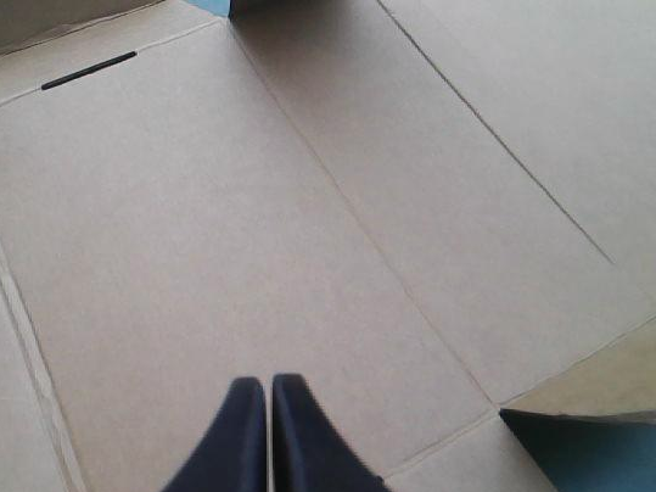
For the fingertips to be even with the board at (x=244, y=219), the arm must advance 8.9 inches.
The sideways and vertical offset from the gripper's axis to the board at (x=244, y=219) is 0.4 inches to the left and 1.0 inches down.
